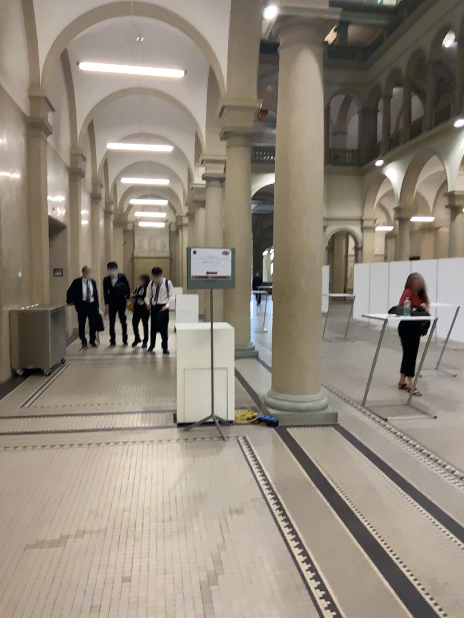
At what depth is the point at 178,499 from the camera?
3512mm

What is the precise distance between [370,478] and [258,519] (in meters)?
1.11

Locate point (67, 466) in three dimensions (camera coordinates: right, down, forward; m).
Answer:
(-1.30, 1.31, 4.09)

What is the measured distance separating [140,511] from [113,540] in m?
0.37

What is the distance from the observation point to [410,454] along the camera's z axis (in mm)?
4480

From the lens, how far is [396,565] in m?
2.74

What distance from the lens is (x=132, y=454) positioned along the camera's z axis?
175 inches

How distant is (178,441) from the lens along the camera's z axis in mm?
4832

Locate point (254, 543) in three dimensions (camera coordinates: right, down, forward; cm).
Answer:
(13, 139, 295)

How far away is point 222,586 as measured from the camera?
2.49 m

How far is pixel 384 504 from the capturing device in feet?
11.3

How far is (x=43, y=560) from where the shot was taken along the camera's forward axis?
2.76 meters

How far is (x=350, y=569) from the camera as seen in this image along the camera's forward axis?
8.86ft

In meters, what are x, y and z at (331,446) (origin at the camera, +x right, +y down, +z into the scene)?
(0.90, 1.30, 4.63)
